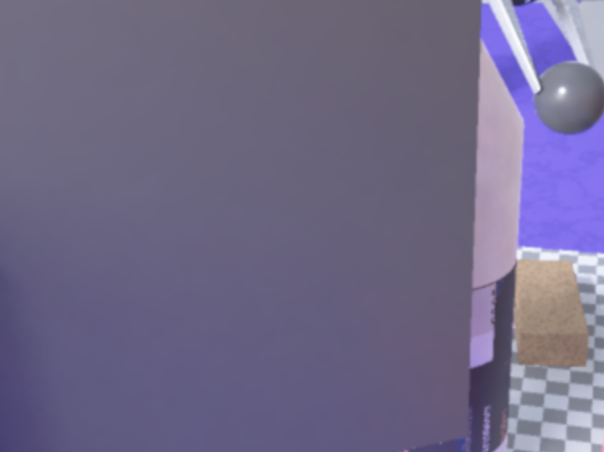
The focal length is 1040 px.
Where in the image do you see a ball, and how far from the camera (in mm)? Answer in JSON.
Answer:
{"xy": [570, 98], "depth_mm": 766}

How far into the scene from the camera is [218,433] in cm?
49.0

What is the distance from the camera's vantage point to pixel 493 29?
1507mm

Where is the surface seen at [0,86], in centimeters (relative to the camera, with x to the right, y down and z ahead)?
(-11.3, -5.3, 39.6)

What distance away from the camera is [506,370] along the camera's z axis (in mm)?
584

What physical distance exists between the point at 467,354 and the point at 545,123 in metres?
0.333

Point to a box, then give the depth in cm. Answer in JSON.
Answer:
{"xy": [550, 314], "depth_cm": 75.1}

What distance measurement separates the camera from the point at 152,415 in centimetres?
47.7

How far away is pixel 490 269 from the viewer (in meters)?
0.539

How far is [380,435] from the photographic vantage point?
0.515 m

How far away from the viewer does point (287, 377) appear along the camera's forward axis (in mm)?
486

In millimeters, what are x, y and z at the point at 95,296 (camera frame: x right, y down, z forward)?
(-86, 30, 444)

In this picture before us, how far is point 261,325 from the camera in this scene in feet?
1.544
